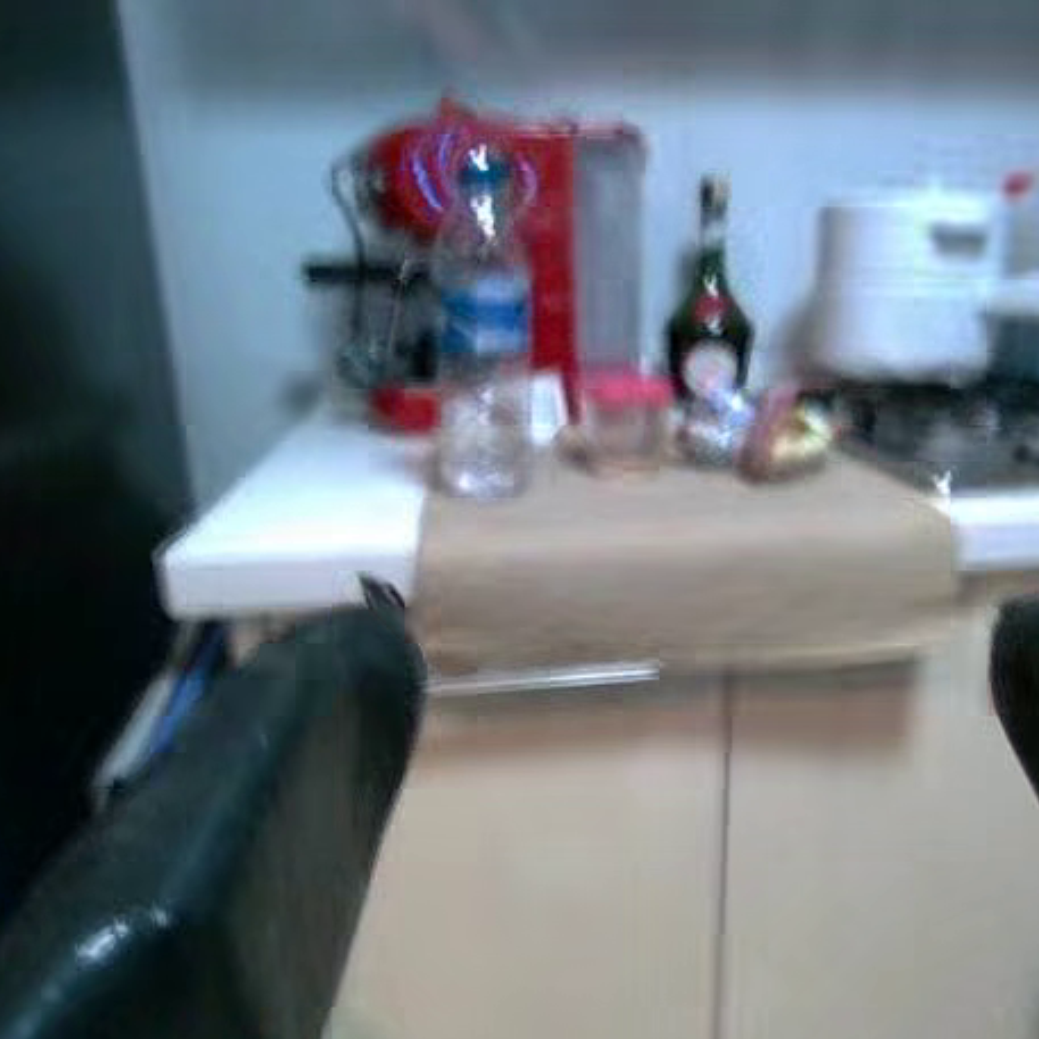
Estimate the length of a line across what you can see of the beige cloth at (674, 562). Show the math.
Real size ≈ 32.5 cm
Edge pixels: (418, 567), (952, 558)
Size in the image = sqrt((952 - 418)^2 + (567 - 558)^2) = 534 px
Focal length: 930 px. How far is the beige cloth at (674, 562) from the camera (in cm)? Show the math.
Distance from the camera = focal length * real size / size in the image = 930 * 32.5 / 534 = 56.6 cm
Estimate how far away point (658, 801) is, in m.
0.63
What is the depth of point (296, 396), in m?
1.04
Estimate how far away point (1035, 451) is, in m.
0.67
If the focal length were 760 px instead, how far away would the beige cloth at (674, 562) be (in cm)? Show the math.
Distance from the camera = focal length * real size / size in the image = 760 * 32.5 / 534 = 46.3 cm
